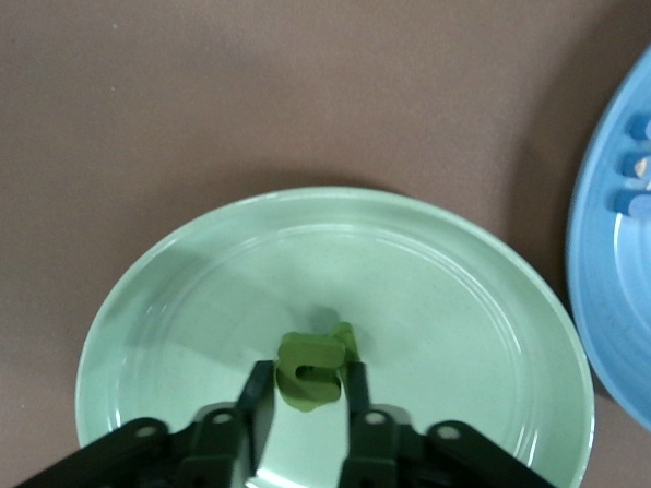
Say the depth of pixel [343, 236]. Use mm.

163 millimeters

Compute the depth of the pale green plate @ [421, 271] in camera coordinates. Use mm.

165 millimeters

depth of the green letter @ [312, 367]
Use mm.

152 millimeters

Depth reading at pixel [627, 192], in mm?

150 millimeters

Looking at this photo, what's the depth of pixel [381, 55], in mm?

149 millimeters

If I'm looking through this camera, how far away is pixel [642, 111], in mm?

143 millimeters

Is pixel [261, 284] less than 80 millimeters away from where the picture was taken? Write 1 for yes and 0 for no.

0

